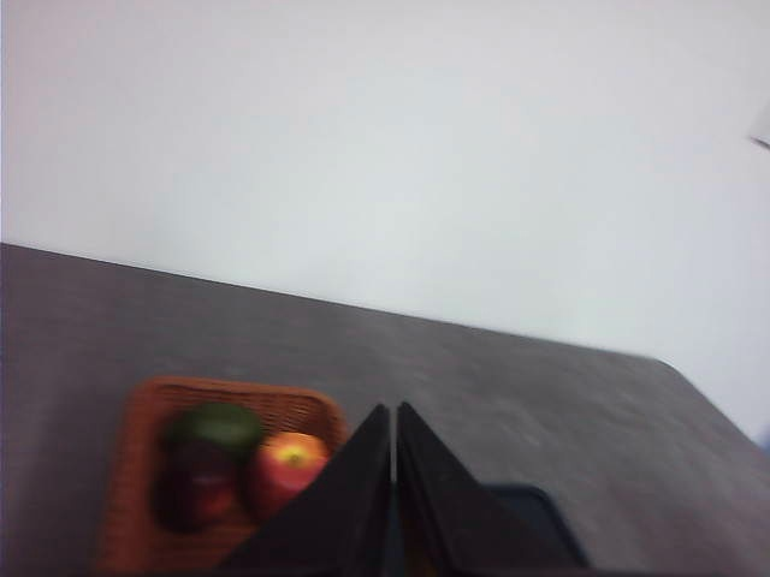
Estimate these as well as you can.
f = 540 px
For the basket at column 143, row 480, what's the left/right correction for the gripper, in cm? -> left 19.6
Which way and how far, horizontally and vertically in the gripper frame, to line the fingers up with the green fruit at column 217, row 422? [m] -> left 0.153 and down 0.202
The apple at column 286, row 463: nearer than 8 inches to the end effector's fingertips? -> no
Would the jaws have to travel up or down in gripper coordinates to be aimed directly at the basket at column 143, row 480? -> down
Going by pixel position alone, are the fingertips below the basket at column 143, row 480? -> no
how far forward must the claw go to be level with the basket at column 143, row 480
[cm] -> 24.4
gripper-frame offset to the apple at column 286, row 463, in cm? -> left 8.9, down 22.0 and forward 26.6
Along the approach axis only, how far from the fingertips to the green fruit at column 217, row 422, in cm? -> 29.6
